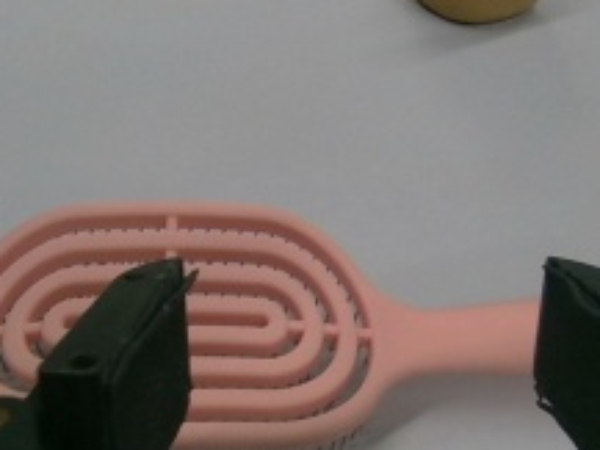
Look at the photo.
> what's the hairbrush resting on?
it's lying on a plain, pale surface.
> The spot at (396, 75) vs the spot at (327, 252): how much deeper into the scene is the first? I need it in cm. Return JSON.
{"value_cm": 13.3}
> How far does the pink hairbrush at (244, 340) lie from the point of view of this shot? I need it in cm. Return JSON.
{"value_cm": 15.1}
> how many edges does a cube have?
a cube has 12 edges.
> how far away is the spot at (164, 335) from the camera in this shot
I need it in cm. Return JSON.
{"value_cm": 8.5}
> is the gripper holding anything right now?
no, it doesn't look like it
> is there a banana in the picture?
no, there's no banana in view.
> By how much does the camera's distance to the spot at (294, 53) exceed its distance to the spot at (87, 125)? I need it in cm. Return JSON.
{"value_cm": 5.7}
